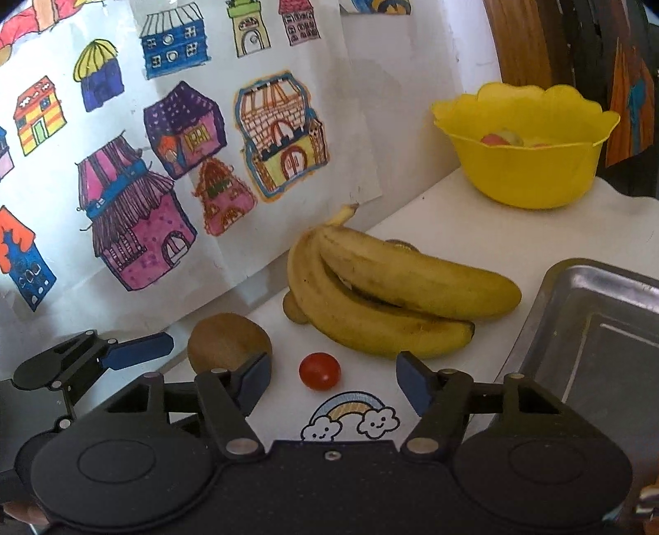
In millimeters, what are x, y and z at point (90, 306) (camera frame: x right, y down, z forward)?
(-185, 17, 181)

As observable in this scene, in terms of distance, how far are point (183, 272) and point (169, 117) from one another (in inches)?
4.71

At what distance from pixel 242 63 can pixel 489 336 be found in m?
0.275

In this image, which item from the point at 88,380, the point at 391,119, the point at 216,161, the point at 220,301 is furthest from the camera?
the point at 391,119

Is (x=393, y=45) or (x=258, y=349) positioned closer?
(x=258, y=349)

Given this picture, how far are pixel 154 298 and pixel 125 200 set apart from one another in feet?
0.261

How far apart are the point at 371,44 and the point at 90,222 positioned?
31.4 centimetres

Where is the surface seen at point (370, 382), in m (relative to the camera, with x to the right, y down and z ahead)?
(0.023, 0.062, 0.186)

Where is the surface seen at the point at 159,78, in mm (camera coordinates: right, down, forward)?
(-124, -146, 156)

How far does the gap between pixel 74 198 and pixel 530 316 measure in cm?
31.9

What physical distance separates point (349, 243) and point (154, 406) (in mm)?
139

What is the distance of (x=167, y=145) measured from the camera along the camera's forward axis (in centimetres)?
18.2

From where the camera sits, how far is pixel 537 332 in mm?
160

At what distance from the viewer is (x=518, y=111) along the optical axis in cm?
30.0

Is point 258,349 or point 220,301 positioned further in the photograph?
point 220,301

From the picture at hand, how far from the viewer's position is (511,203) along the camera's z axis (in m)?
0.274

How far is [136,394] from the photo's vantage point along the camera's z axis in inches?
2.80

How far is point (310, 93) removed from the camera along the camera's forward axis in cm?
23.8

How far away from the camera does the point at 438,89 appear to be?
0.334 metres

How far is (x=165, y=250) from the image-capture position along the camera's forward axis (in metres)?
0.208

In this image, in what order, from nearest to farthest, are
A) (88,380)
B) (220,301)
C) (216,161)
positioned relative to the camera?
(88,380)
(216,161)
(220,301)

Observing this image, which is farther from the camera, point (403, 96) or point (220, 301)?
point (403, 96)

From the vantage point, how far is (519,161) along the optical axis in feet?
0.713
